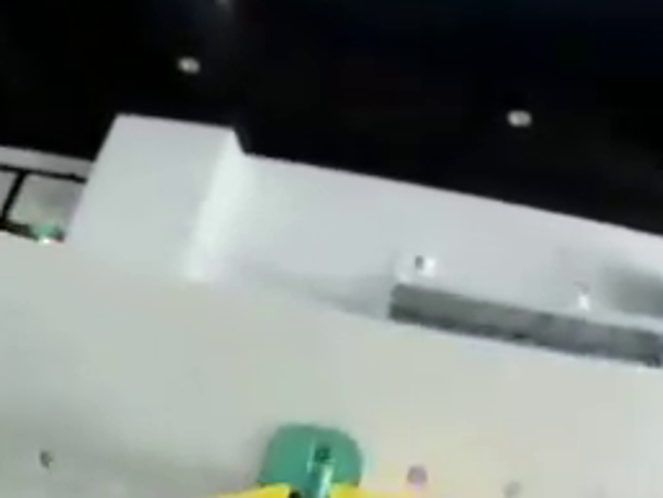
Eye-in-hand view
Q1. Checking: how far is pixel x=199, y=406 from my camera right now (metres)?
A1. 0.142 m.

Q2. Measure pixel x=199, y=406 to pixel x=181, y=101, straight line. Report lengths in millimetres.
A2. roughly 2854 mm

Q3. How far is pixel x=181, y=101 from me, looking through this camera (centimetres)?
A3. Maybe 276.6 cm.

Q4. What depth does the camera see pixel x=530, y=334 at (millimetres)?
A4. Close to 2391 mm.

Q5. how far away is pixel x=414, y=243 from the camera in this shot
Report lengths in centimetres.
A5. Estimated at 278.8 cm.

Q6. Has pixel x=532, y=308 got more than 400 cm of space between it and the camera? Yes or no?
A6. No

